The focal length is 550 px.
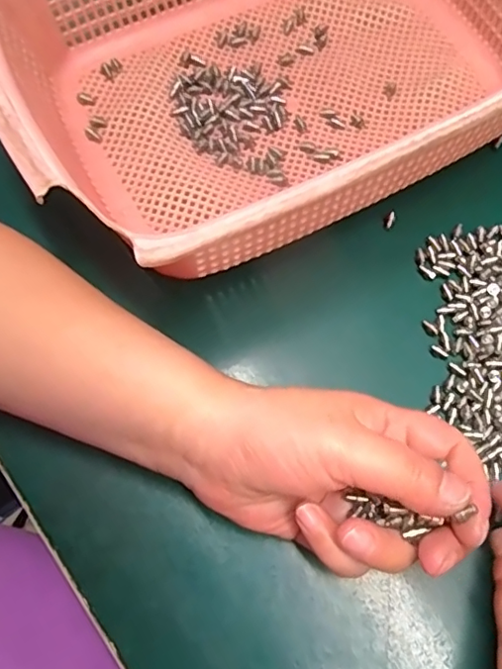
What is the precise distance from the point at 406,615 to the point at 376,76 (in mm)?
310

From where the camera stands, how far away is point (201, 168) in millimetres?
326

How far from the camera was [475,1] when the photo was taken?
0.338 metres

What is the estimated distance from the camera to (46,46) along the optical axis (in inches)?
13.41

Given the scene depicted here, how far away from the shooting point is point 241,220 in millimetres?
228

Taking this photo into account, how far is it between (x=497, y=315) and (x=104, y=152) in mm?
238

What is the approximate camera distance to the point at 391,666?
0.759 feet

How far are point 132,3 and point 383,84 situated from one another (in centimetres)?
16.0

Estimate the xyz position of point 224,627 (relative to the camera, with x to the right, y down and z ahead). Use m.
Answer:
(-0.011, 0.129, 0.242)

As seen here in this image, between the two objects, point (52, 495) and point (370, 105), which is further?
point (370, 105)

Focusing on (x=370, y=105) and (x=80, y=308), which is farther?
(x=370, y=105)

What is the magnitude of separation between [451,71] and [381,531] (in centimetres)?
28.6

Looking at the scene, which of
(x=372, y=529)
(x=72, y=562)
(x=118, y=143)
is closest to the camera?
(x=372, y=529)

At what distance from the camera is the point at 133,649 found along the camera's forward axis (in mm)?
242

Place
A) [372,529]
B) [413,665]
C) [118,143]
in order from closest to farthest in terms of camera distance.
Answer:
[372,529]
[413,665]
[118,143]

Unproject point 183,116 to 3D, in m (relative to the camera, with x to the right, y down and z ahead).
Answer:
(-0.038, -0.128, 0.339)

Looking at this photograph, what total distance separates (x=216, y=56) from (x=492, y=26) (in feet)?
0.566

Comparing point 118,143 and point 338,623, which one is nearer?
point 338,623

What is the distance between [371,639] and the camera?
0.236 meters

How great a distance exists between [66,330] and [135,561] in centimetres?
10.7

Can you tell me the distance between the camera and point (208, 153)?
33.1 cm

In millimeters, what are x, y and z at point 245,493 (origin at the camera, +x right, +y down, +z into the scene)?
(-2, 64, 223)

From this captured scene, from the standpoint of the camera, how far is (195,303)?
0.309 m
